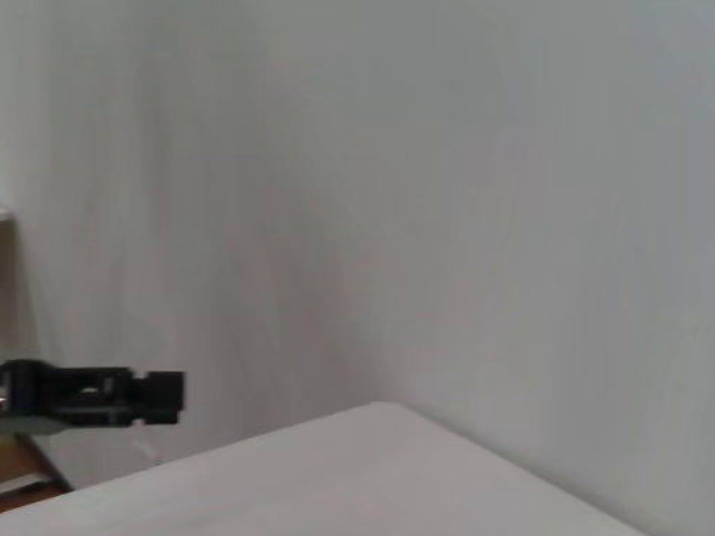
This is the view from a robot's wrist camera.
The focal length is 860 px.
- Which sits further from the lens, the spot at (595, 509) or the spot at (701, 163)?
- the spot at (595, 509)
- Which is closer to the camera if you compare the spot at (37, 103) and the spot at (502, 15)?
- the spot at (502, 15)
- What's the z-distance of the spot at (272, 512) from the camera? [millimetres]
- 640mm
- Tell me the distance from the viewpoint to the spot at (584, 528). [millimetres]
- 598mm
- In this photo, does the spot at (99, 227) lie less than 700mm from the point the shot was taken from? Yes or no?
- no
